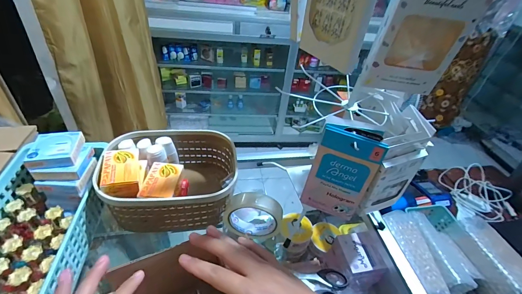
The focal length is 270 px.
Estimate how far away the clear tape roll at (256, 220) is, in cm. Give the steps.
Endpoints: (222, 216), (282, 216)
Physical size ≈ 10.0 cm
Size in the image = 282 - 222 = 60 px
Depth = focal length * physical size / size in the image = 270 * 10.0 / 60 = 45.0 cm
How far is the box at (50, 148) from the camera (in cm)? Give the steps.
Endpoints: (27, 152), (81, 147)
Physical size ≈ 8.8 cm
Size in the image = sqrt((81 - 27)^2 + (152 - 147)^2) = 54 px
Depth = focal length * physical size / size in the image = 270 * 8.8 / 54 = 44.0 cm
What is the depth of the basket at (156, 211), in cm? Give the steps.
Endpoints: (92, 180), (237, 180)
Physical size ≈ 25.9 cm
Size in the image = 237 - 92 = 145 px
Depth = focal length * physical size / size in the image = 270 * 25.9 / 145 = 48.2 cm
